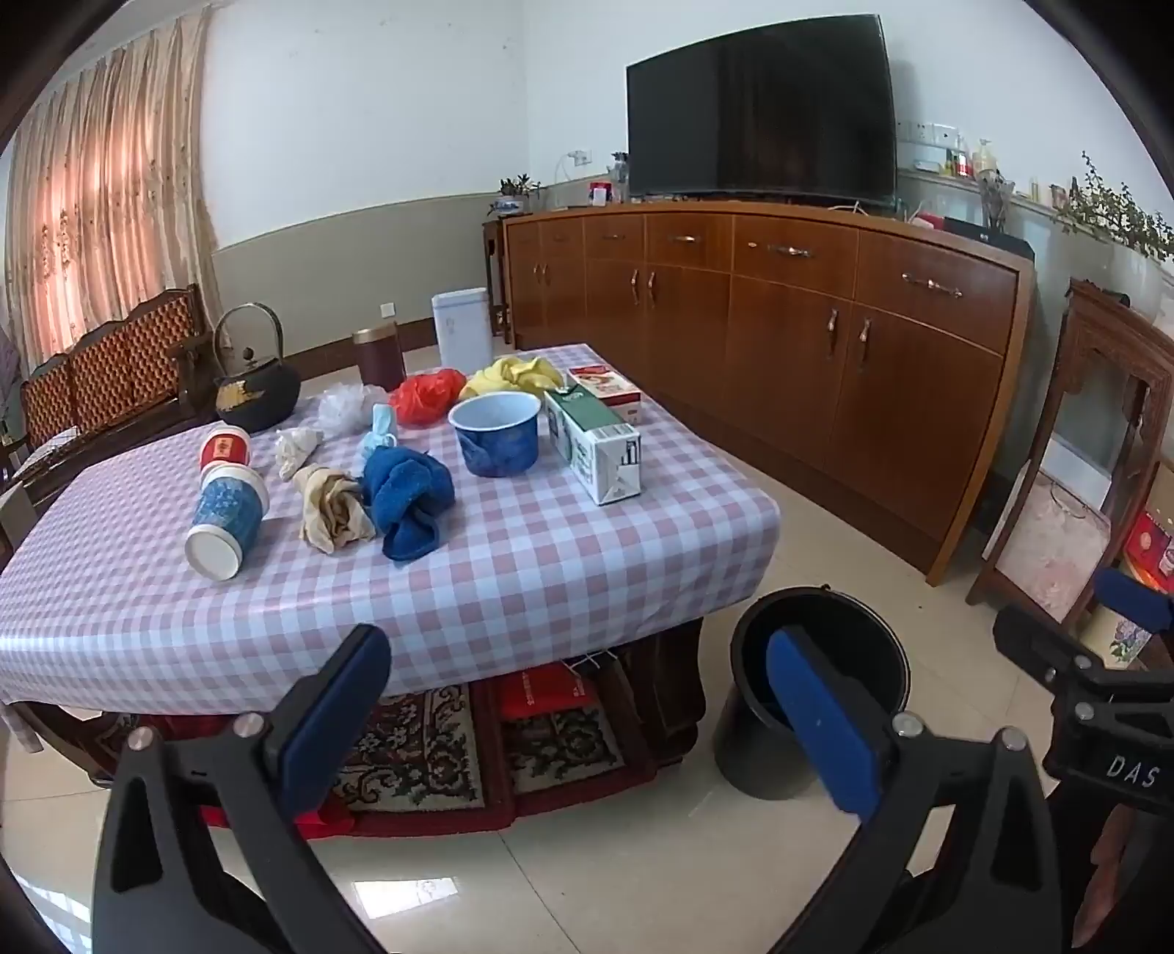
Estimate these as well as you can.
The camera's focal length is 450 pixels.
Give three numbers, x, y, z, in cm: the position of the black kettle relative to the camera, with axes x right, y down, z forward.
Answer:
(-44.8, -14.2, 50.2)
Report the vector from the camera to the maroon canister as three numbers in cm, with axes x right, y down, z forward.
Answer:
(-28.2, -22.0, 57.1)
